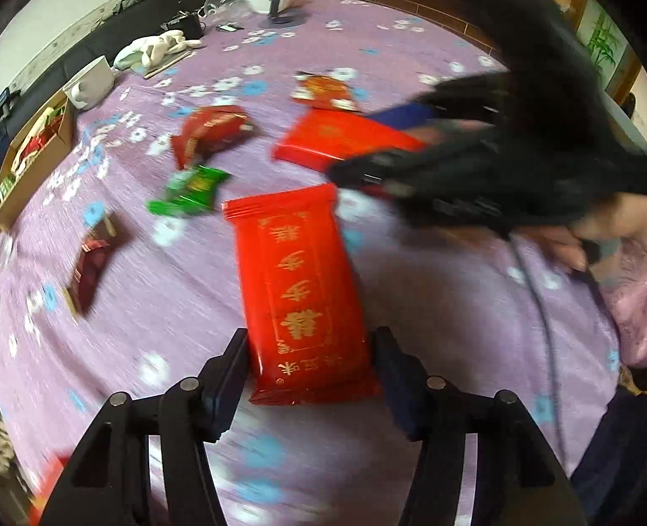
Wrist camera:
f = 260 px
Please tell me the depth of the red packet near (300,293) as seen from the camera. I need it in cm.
Looks like 11.0 centimeters.
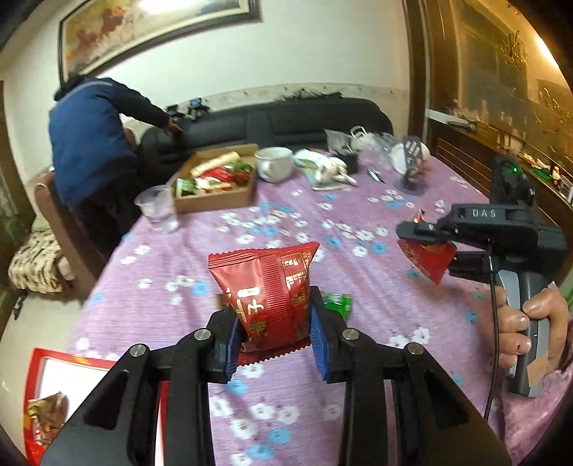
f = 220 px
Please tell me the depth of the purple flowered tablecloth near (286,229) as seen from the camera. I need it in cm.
Looks like 35.4 centimeters.
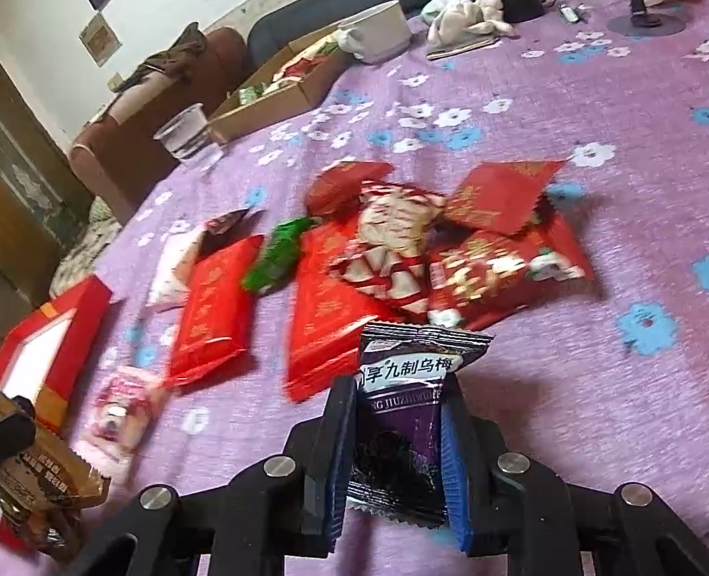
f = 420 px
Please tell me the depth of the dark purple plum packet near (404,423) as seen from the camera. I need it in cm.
Looks like 10.8 centimeters.
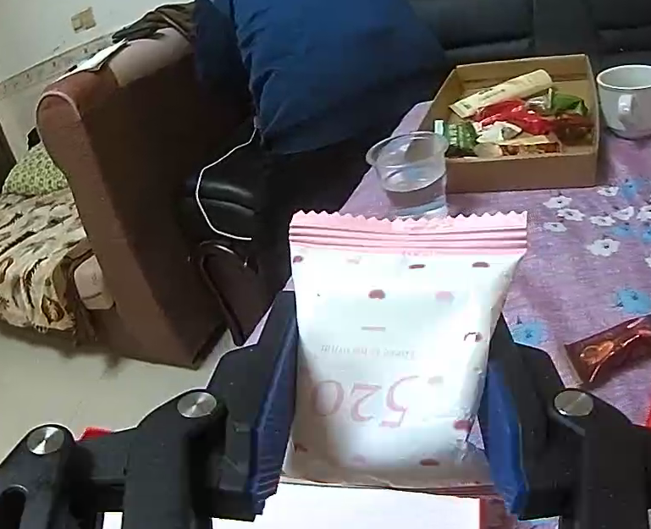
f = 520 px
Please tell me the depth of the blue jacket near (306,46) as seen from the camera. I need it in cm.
Looks like 87.6 centimeters.
